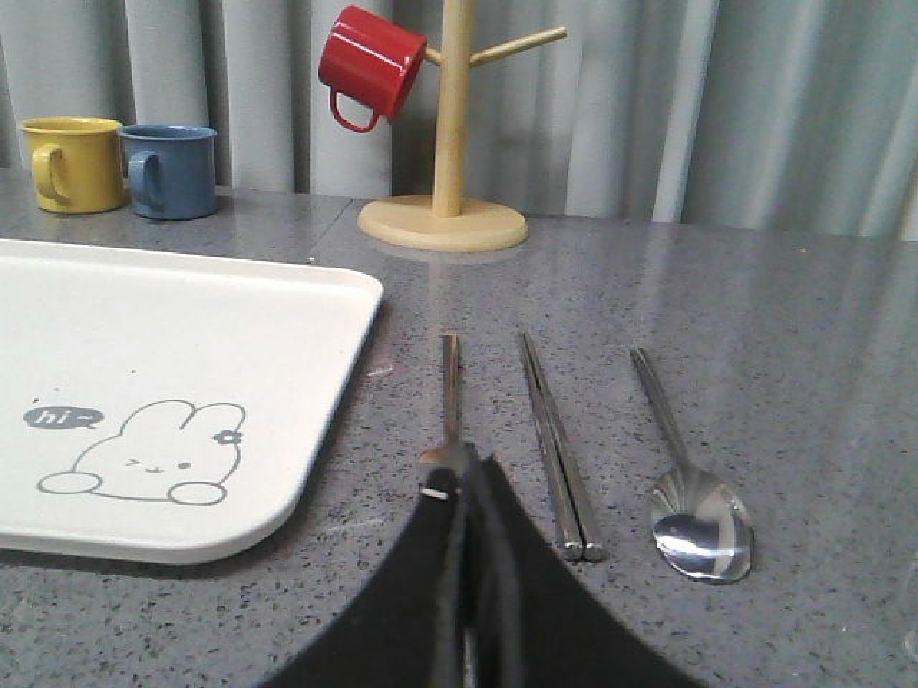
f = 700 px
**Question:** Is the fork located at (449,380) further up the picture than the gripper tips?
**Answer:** yes

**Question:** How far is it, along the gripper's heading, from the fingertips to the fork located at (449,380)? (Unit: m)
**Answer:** approximately 0.226 meters

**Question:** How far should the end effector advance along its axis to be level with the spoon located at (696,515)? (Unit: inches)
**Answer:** approximately 5.0 inches

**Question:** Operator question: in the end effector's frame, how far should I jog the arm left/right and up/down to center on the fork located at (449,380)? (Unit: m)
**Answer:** left: 0.007 meters, down: 0.079 meters

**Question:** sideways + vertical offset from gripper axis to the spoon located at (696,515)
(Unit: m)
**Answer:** right: 0.087 meters, down: 0.089 meters

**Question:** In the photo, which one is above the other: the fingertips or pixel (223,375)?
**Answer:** pixel (223,375)

